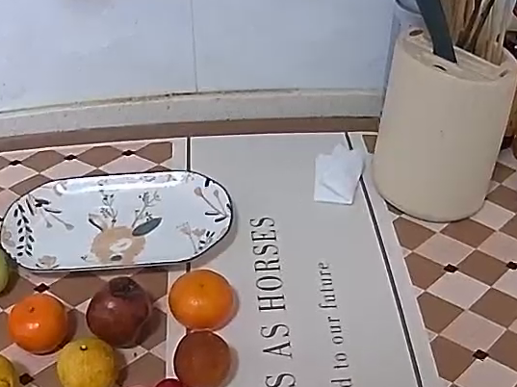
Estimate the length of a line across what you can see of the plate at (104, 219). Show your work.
Real size ≈ 28.7 cm
Edges: (0, 228), (233, 214)
Size in the image = √((233 − 0)² + (228 − 214)²) = 233 px
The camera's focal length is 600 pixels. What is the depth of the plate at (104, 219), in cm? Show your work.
Depth = focal length × real size ÷ size in the image = 600 × 28.7 ÷ 233 = 73.9 cm
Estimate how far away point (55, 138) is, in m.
0.861
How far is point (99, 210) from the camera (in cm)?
73.7
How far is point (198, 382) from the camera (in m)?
0.558
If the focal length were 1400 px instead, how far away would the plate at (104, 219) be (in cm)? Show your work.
Depth = focal length × real size ÷ size in the image = 1400 × 28.7 ÷ 233 = 172.4 cm
